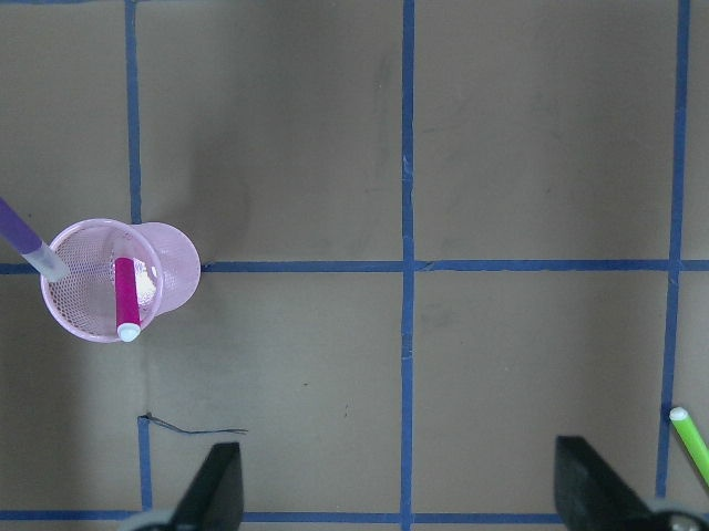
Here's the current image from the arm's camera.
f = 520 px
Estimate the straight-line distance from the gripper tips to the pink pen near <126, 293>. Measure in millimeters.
294 mm
